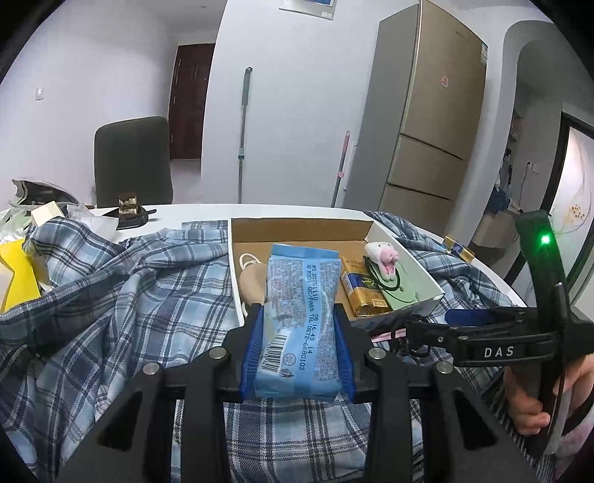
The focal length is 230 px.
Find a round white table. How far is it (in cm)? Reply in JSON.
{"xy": [204, 211], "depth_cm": 41.0}
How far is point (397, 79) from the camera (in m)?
0.810
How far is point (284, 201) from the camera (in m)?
1.491
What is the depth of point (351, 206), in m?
1.416
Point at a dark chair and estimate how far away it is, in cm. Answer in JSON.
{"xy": [132, 160], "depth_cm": 72.1}
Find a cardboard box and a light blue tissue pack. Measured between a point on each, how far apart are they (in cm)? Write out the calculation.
Cardboard box: at (297, 226), depth ≈ 33.8 cm
Light blue tissue pack: at (301, 316), depth ≈ 10.5 cm
Difference across the image ≈ 6.8 cm
Depth difference = 33.8 - 10.5 = 23.3 cm
Distance = √(difference across the image² + depth difference²) = √(6.8² + 23.3²) = 24.3 cm
